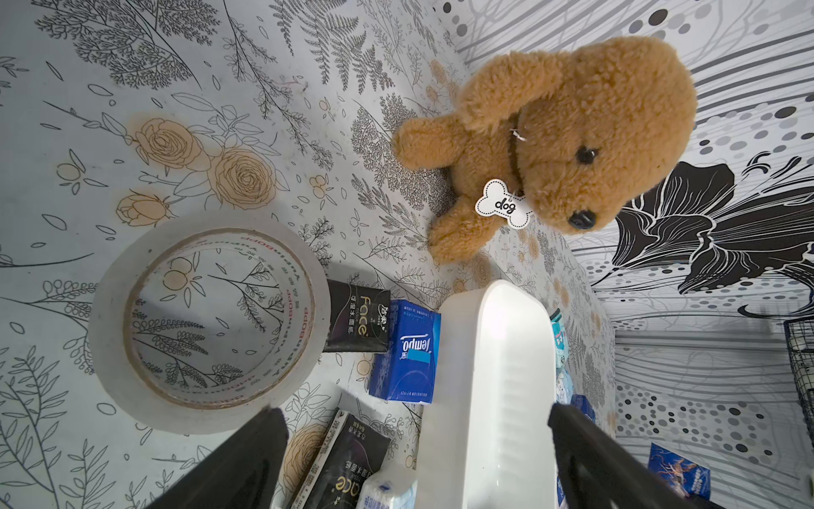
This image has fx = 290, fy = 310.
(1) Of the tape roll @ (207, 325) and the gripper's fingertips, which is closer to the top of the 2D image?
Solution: the tape roll @ (207, 325)
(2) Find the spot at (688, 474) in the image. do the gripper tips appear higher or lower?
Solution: higher
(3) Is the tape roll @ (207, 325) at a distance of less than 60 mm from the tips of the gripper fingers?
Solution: no
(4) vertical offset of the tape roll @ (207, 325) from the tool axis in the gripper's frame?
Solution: 22 mm down
